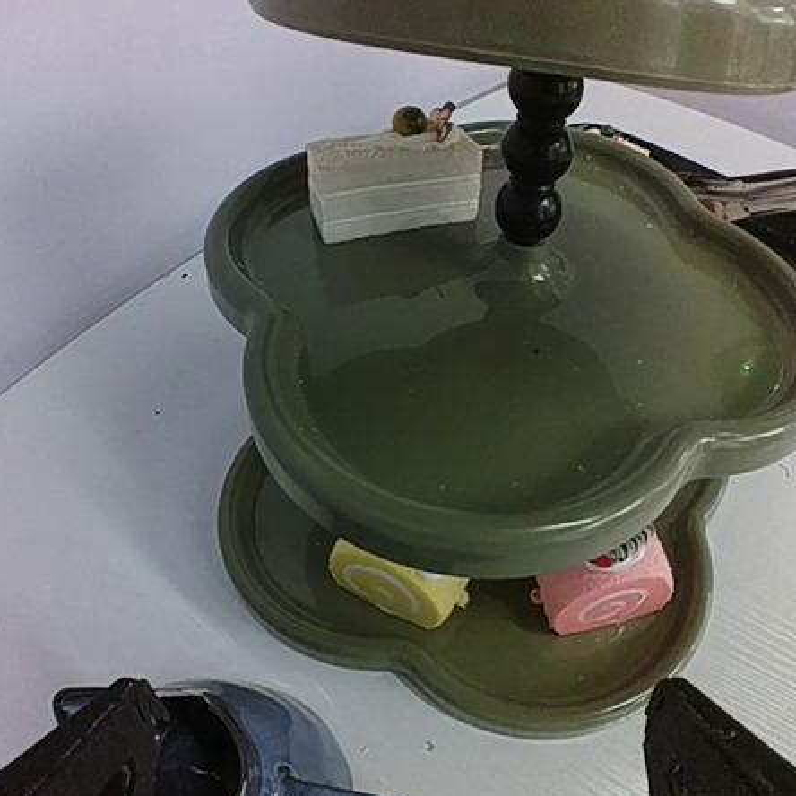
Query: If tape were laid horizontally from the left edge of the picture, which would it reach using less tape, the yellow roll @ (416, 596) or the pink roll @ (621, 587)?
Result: The yellow roll
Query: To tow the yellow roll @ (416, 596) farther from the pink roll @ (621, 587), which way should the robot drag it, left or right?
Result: Left
